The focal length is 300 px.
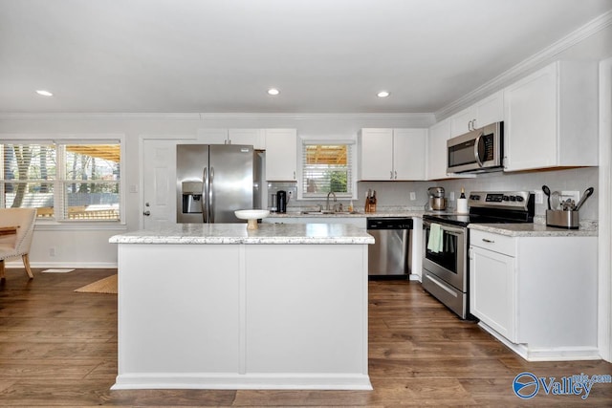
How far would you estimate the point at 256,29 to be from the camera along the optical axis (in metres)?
2.19

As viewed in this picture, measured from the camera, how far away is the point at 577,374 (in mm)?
1918

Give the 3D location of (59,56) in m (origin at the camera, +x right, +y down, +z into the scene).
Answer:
(-2.16, -1.29, 2.64)

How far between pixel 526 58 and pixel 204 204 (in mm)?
3561

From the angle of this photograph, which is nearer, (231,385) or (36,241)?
(231,385)

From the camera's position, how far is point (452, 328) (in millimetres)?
2564

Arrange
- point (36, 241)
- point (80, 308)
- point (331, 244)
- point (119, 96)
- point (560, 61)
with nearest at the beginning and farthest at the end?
point (331, 244), point (560, 61), point (80, 308), point (119, 96), point (36, 241)

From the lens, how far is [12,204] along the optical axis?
4.60 metres

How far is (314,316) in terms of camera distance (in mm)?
1772

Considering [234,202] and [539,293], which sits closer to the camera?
[539,293]

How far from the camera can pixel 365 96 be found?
3670 mm

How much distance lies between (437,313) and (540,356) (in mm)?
878

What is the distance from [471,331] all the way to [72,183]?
5567 mm

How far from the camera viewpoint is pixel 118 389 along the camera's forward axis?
1742 mm

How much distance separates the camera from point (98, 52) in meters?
2.55

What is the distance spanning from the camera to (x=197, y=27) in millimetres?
2166

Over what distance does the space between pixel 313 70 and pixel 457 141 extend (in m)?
1.74

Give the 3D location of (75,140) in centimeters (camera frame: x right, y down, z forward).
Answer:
(-348, -95, 454)

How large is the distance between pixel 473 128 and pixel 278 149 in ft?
7.84

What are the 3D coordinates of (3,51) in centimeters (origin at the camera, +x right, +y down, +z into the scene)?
(-254, -129, 253)

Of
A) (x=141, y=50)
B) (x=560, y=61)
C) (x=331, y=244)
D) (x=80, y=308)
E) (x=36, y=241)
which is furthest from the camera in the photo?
(x=36, y=241)

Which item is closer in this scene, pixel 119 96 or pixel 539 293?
pixel 539 293

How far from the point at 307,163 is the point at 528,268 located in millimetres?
3127
